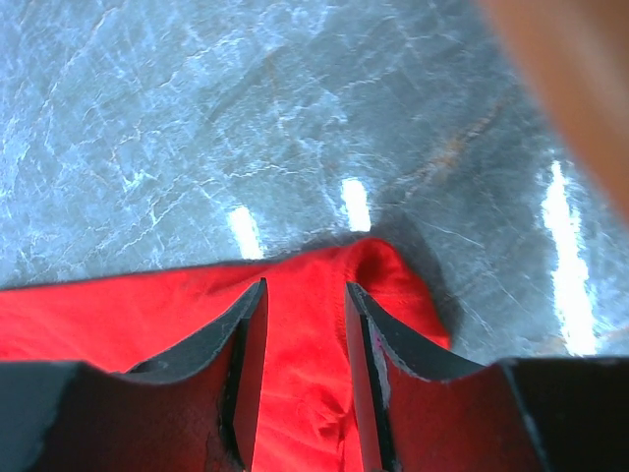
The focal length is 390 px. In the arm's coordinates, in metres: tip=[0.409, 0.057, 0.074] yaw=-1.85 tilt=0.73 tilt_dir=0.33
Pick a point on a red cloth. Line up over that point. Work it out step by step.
Red cloth: pixel (112, 324)
Going straight down, the gripper lands at: (345, 260)
Gap right in the image ≈ -0.207 m
Gap up in the image ≈ -0.093 m
Image right, in the arm's axes = (cos(yaw), sin(yaw)) = (cos(-1.85), sin(-1.85)) = (-0.276, -0.961)
Image up, in the arm's axes = (-sin(yaw), cos(yaw)) = (0.961, -0.276)
Move = gap right · image right + gap up · image up = -0.207 · (-0.276, -0.961) + (-0.093) · (0.961, -0.276) = (-0.032, 0.225) m
New position = tip + move = (0.409, 0.057) + (-0.032, 0.225) = (0.377, 0.282) m
Length of the move = √((-0.032)² + 0.225²) = 0.227 m
Lined up before the move (within 0.02 m)? 0.227 ≥ 0.02, so no
